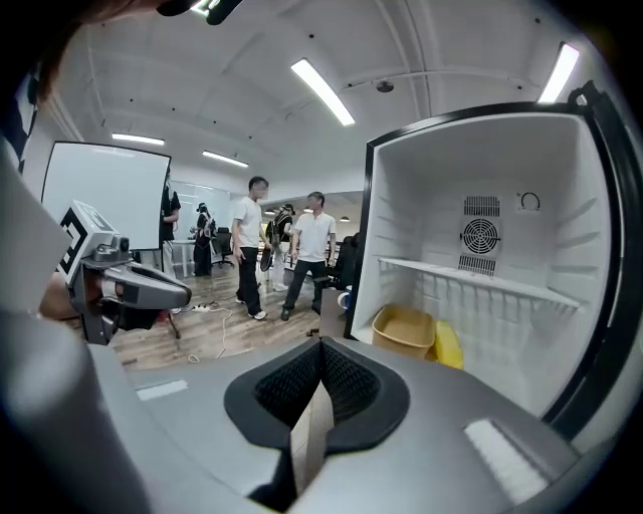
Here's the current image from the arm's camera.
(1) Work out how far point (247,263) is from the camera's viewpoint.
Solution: 157.9 centimetres.
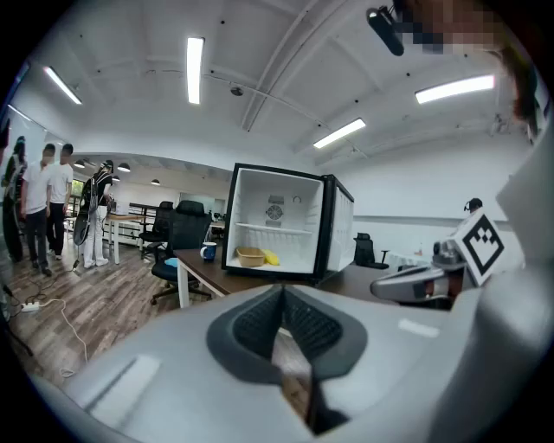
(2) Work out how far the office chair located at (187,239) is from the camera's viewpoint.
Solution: 135.7 centimetres.
